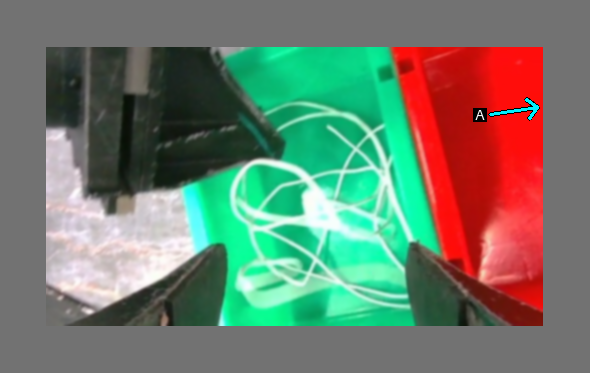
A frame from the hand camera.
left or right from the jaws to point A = Right.
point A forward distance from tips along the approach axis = 10.8 cm.
